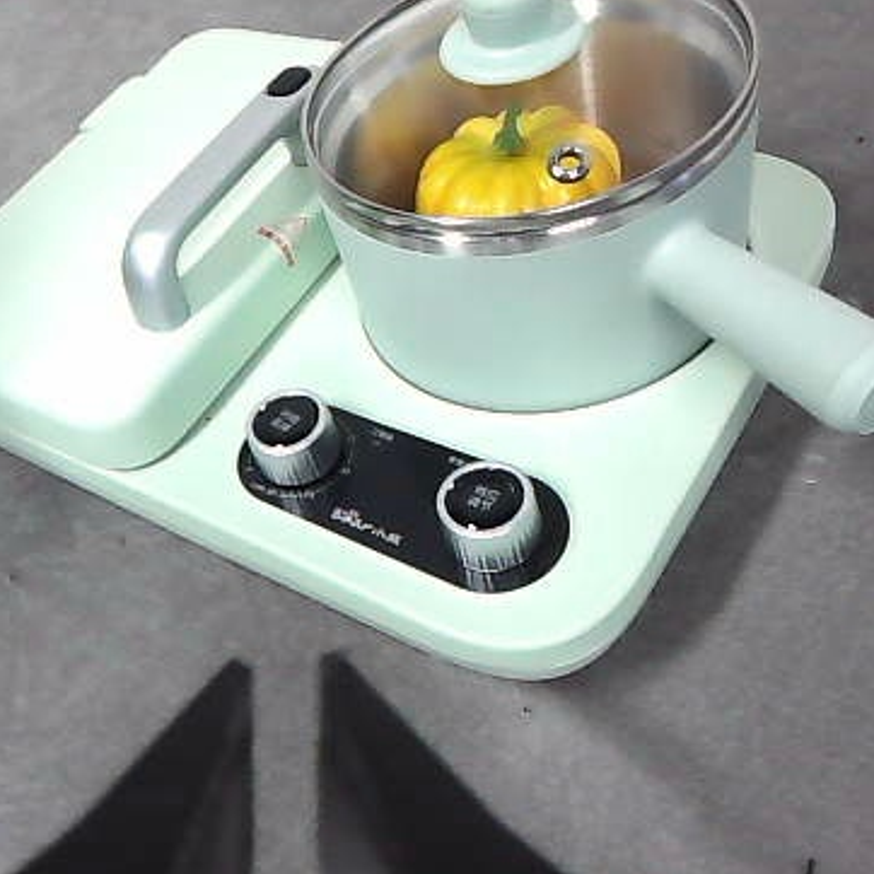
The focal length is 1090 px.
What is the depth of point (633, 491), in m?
0.370
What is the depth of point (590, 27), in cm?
40.6
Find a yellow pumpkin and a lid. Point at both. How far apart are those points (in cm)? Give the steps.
Yellow pumpkin: pixel (498, 165), depth ≈ 41.8 cm
Lid: pixel (628, 39), depth ≈ 40.1 cm
Gap across the image ≈ 6.1 cm
Depth gap = 41.8 - 40.1 = 1.7 cm
Straight-line distance = √(gap across the image² + depth gap²) = √(6.1² + 1.7²) = 6.3 cm
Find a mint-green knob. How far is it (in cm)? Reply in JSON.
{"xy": [515, 32], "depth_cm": 35.9}
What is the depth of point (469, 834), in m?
0.084
